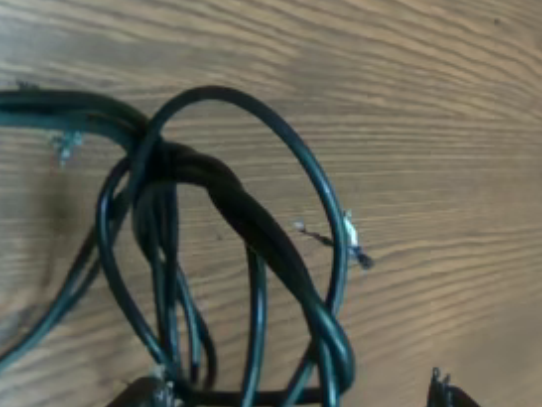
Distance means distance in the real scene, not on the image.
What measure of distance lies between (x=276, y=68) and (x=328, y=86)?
41 mm

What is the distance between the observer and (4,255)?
271 millimetres

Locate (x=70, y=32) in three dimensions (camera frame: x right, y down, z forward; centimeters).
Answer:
(-8.3, -7.1, 27.0)

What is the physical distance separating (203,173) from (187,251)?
0.465 feet

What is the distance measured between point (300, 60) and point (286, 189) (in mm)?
72

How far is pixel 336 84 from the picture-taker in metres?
0.377

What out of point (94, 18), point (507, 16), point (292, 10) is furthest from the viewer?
point (507, 16)

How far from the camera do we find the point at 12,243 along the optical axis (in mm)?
272

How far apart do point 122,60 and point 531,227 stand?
0.422 meters

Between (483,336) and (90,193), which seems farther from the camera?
(483,336)

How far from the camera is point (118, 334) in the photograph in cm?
31.4

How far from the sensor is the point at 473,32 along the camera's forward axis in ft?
1.498

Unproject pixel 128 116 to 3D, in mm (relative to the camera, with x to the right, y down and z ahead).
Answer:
(-63, -39, 289)

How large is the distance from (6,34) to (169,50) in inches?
2.87

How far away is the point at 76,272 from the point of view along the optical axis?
29.4 cm

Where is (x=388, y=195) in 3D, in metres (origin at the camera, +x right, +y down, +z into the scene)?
(0.079, -0.006, 0.428)

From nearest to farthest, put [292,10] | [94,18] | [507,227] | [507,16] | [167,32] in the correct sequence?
[94,18] → [167,32] → [292,10] → [507,16] → [507,227]

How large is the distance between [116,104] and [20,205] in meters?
0.059

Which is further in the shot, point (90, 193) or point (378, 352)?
point (378, 352)

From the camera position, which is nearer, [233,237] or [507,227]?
[233,237]

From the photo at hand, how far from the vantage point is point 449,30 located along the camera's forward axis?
1.438 ft

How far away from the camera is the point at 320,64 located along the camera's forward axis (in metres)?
0.365

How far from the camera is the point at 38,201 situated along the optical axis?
10.85 inches
